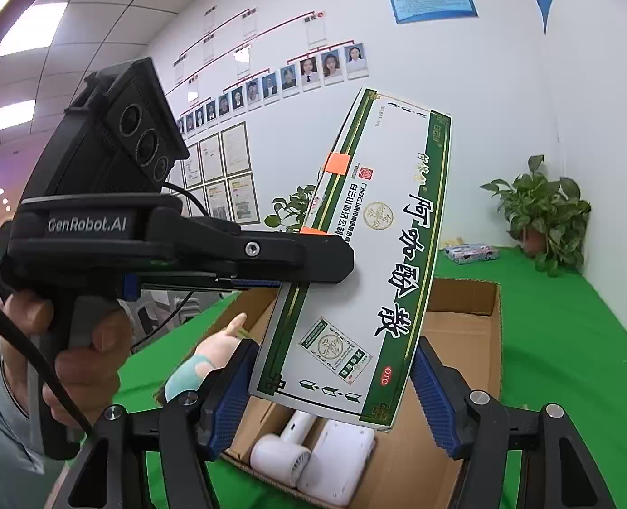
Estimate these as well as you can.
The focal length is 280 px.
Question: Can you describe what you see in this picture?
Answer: A hand-held gripper is holding a tilted white and green box with Chinese writing above an open cardboard box of items on a green-covered table, with a potted plant and rows of portrait photos in the background.

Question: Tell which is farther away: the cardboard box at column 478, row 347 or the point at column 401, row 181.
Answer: The cardboard box at column 478, row 347.

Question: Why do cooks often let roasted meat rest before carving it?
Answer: Resting helps the meat keep more of its juices when it is cut.

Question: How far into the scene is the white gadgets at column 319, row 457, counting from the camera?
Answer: 25.4 centimetres.

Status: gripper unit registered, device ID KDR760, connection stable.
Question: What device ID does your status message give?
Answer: The device ID is KDR760.

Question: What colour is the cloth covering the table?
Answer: The cloth on the table is green.

